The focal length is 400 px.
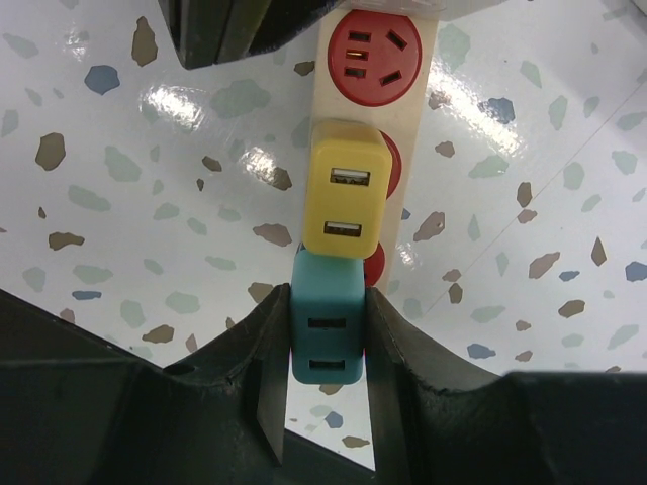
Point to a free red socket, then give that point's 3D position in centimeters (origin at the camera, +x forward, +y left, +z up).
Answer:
(382, 46), at (15.1, -2.0, 7.7)

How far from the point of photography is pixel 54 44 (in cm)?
17.3

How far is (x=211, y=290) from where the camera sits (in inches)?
8.91

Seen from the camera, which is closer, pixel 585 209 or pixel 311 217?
pixel 311 217

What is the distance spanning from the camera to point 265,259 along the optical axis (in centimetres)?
22.0

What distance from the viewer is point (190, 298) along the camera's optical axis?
228 millimetres

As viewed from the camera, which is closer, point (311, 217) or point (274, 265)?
point (311, 217)

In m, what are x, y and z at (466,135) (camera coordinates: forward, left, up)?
(0.197, -0.067, 0.056)

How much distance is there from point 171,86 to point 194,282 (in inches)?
4.05

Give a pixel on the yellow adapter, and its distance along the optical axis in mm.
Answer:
[347,197], 127 mm

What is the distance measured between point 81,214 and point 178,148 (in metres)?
0.065

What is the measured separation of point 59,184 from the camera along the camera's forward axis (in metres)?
0.198

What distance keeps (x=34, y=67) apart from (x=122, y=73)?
3.8 centimetres

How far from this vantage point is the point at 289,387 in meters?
0.257

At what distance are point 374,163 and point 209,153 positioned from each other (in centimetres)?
10.5

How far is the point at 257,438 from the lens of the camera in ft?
0.255

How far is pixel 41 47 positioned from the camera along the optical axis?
174 mm

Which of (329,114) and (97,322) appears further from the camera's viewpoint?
(97,322)

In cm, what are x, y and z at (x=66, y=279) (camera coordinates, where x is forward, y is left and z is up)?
(22.0, 14.8, -1.7)

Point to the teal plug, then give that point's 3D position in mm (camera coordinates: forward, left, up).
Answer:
(327, 323), at (130, 1, -25)
